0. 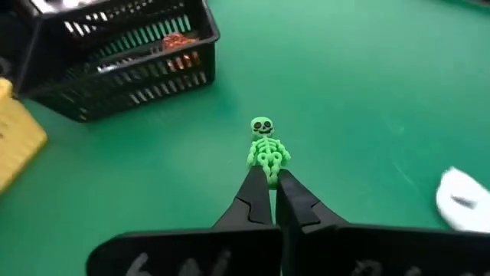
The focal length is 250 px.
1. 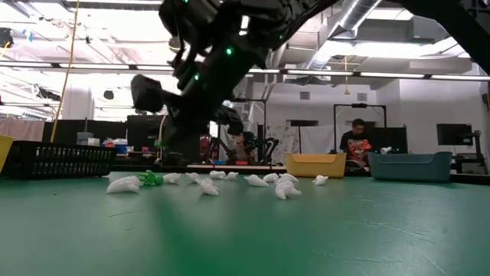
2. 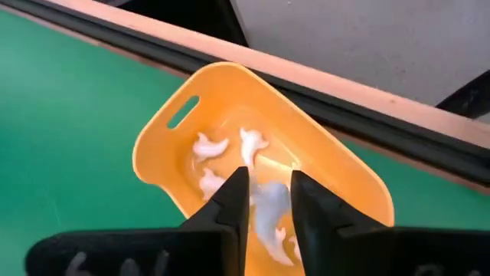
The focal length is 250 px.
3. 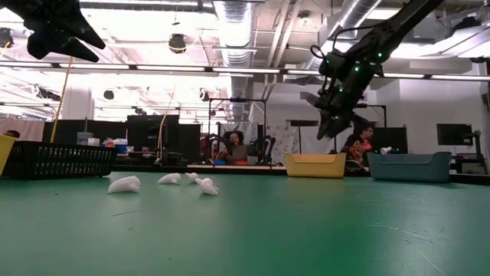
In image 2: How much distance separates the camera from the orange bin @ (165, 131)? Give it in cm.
That's 19.0 centimetres.
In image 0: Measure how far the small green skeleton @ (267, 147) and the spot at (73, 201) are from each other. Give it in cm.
They're about 16.7 centimetres apart.
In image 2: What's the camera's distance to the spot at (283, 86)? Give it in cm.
It's 21.6 centimetres away.
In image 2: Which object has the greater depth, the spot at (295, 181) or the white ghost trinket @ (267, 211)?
The white ghost trinket @ (267, 211), I'd say.
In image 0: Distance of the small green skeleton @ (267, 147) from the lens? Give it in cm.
Maybe 11.9 centimetres.
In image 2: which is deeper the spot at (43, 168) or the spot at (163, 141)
The spot at (43, 168), it's more distant.
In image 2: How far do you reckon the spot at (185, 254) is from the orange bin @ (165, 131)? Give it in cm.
16.5 centimetres or so.
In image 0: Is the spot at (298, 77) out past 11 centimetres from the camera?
yes
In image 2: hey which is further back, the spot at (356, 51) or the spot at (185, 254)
The spot at (356, 51) is deeper.
